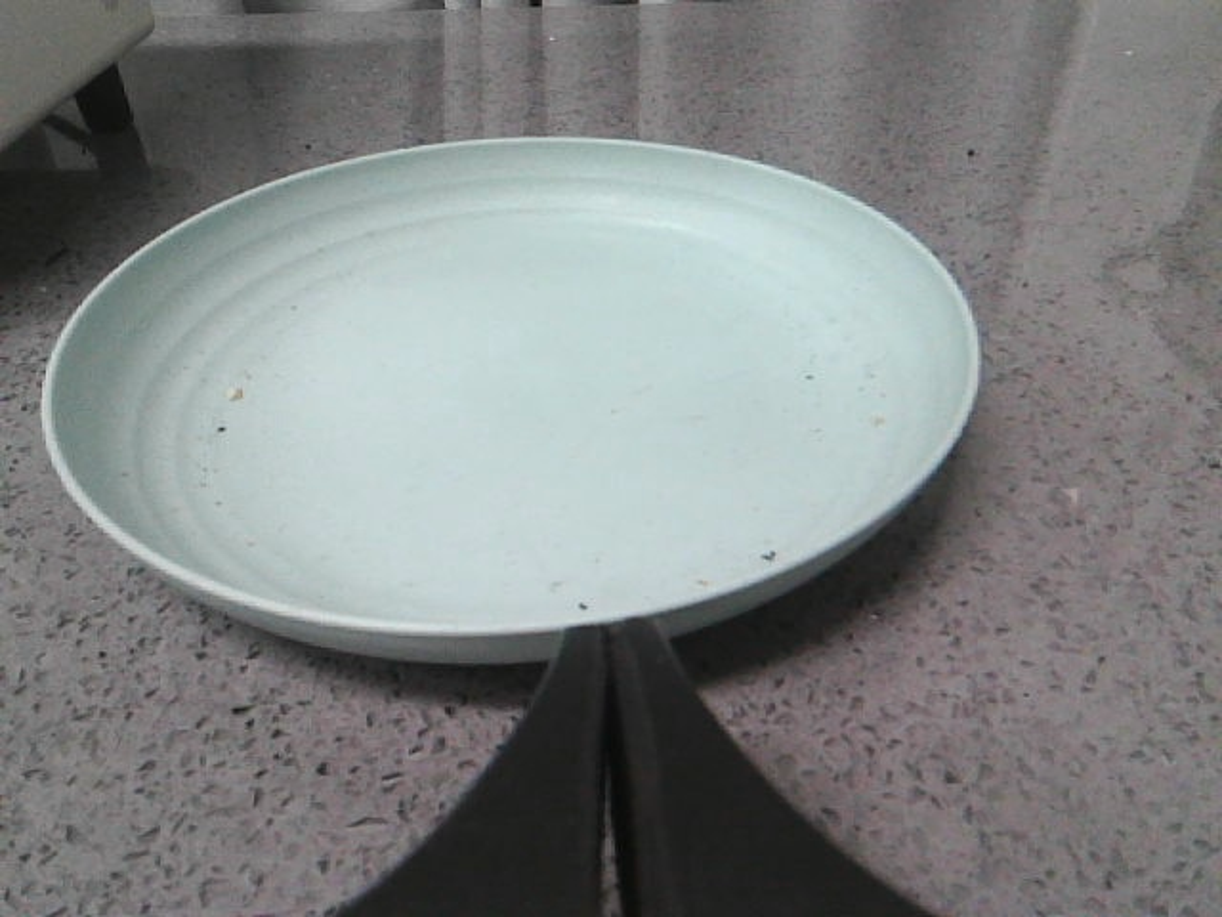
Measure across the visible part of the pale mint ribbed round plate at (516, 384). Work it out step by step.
Physical size ≈ 18.3 cm
Edges: (42, 424), (980, 377)
Size in the image = sqrt((980 - 42)^2 + (424 - 377)^2) = 939 px
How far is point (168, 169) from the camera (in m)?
0.354
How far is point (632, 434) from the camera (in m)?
0.217
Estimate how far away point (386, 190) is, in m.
0.287
